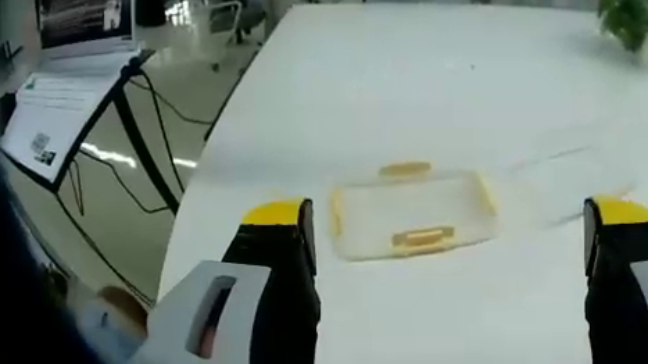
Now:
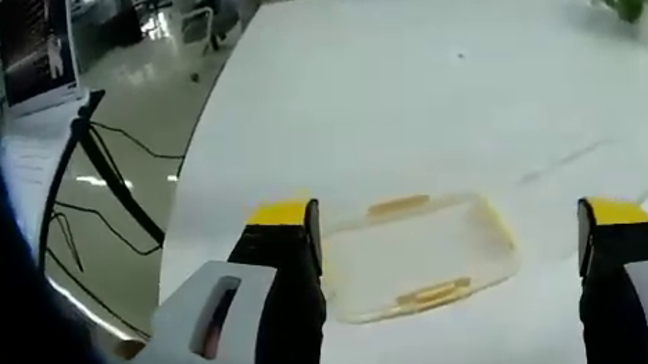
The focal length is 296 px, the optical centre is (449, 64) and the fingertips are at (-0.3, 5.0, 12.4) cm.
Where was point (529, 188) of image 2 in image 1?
[518, 172]
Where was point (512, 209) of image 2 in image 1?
[501, 186]
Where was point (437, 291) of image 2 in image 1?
[426, 234]
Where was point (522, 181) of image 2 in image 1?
[512, 166]
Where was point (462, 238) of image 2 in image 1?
[454, 203]
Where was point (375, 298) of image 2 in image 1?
[372, 242]
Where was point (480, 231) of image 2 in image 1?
[471, 200]
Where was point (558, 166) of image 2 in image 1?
[547, 159]
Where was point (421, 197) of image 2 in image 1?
[423, 165]
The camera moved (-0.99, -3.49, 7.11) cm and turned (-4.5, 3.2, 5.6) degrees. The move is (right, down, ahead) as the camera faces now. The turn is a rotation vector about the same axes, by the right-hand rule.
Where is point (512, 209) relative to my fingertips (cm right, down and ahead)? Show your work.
Match in image 1: (501, 186)
Lens distortion: too large to triangulate
Depth: about 28.0 cm
Right of the camera: about 6.6 cm
Down from the camera: about 15.2 cm
From the fingertips = (right, down, depth) - fingertips = (6.6, 15.2, 28.0) - (-0.3, 5.0, 12.4) = (6.9, 10.2, 15.6) cm
Between the fingers? no
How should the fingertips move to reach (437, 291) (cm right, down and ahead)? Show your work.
Match in image 1: (426, 234)
Lens distortion: too large to triangulate
Depth: about 17.4 cm
Right of the camera: about -0.9 cm
Down from the camera: about 17.0 cm
From the fingertips = (right, down, depth) - fingertips = (-0.9, 17.0, 17.4) - (-0.3, 5.0, 12.4) = (-0.6, 12.0, 5.0) cm
Between the fingers? no
